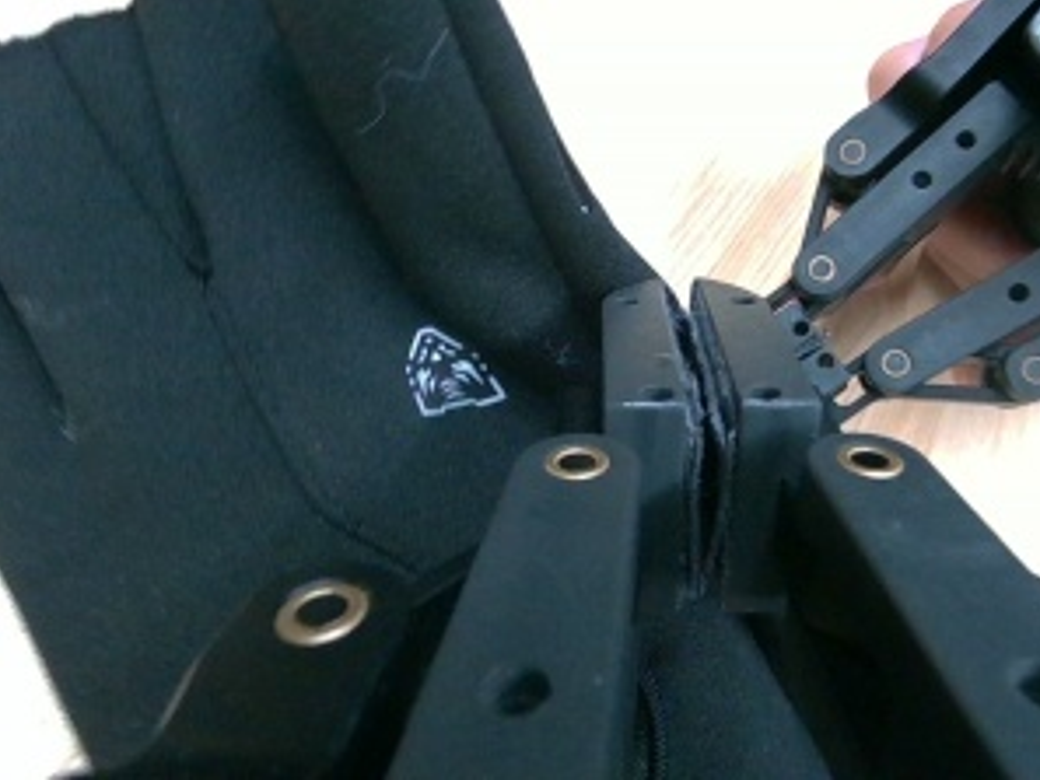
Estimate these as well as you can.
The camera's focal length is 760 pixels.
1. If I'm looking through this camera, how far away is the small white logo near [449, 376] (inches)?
5.4 inches from the camera.
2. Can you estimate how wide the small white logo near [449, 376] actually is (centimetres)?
That'd be about 1.4 centimetres.
